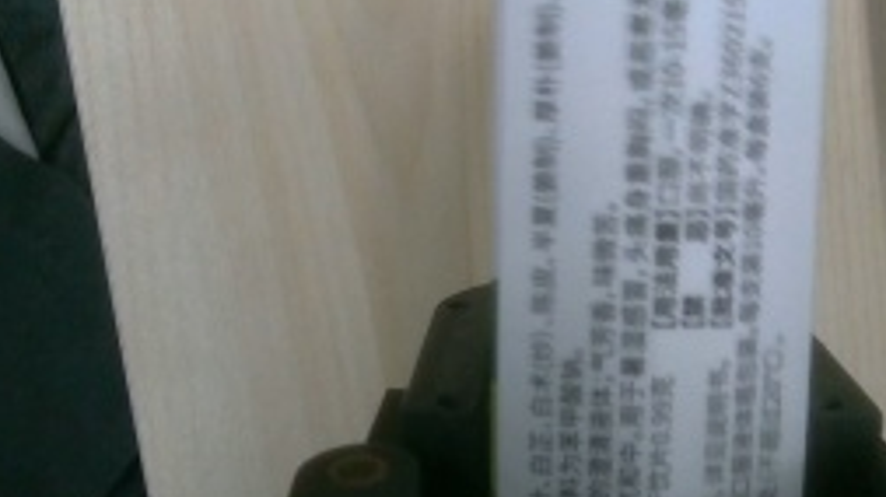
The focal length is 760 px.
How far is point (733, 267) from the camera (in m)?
0.066
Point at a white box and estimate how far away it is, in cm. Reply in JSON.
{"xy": [653, 225], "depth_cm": 6.5}
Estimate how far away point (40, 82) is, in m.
0.247
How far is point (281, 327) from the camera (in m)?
0.158
